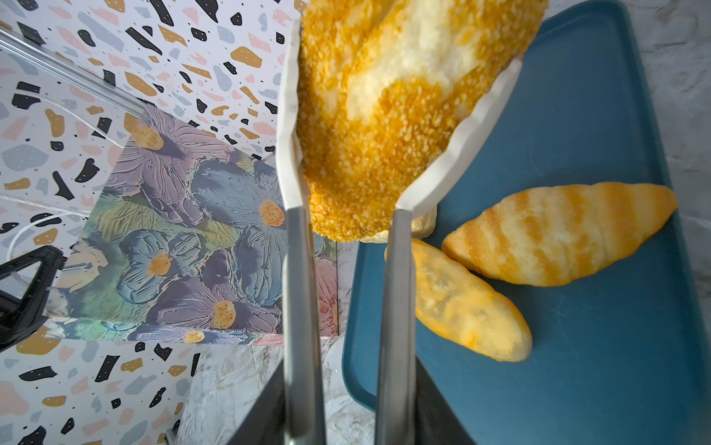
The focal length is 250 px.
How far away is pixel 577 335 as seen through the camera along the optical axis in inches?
6.84

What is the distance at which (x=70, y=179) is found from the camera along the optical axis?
585 mm

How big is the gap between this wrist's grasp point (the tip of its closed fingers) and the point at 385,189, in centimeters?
6.6

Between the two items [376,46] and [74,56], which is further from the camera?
[74,56]

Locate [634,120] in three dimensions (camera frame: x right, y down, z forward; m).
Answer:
(0.216, -0.071, 0.189)

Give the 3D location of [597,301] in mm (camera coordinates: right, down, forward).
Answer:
(172, 53, 172)

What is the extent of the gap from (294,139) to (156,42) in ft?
2.05

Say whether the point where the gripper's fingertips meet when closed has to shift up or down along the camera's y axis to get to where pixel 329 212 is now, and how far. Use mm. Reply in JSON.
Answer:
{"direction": "up", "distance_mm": 54}

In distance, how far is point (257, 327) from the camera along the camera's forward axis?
0.27 m

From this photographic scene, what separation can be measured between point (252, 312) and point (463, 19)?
278 mm

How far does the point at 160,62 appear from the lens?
54.3 cm

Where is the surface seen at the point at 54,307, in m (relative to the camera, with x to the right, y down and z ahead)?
(-0.209, 0.057, 0.176)

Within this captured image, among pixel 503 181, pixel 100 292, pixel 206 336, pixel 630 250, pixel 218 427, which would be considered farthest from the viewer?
pixel 218 427

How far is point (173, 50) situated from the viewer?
1.675 ft

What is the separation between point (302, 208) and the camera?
86 millimetres

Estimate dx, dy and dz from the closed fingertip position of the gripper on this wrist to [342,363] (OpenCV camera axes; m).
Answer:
(-0.008, 0.110, 0.205)

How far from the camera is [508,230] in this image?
7.35 inches

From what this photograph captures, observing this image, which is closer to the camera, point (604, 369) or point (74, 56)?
point (604, 369)

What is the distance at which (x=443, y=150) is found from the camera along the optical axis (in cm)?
9.7

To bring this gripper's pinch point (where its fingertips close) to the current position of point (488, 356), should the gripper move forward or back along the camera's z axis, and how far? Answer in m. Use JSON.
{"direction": "forward", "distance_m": 0.092}

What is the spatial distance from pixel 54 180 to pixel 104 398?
19.03 inches

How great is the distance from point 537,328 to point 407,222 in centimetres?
18.1

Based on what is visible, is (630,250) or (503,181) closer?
(630,250)

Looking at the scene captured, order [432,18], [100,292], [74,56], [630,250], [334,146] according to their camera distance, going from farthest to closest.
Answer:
[74,56], [100,292], [630,250], [334,146], [432,18]

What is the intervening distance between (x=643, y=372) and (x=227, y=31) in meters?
0.65

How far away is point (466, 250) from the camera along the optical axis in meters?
0.21

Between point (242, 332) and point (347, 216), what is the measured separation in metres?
0.21
